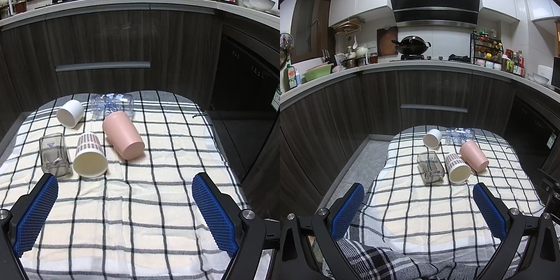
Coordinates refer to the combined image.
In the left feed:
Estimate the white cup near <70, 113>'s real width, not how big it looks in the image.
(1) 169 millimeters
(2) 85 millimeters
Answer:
(2) 85 millimeters
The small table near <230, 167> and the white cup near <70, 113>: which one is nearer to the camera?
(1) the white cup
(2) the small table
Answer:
(2) the small table
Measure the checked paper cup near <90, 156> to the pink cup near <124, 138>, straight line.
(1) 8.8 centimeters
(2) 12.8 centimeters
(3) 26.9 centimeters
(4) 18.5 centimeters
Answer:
(1) 8.8 centimeters
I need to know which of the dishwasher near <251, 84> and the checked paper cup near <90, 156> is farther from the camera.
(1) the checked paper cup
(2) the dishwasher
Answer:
(2) the dishwasher
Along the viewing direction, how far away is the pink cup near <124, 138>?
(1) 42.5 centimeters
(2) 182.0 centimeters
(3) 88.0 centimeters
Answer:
(1) 42.5 centimeters
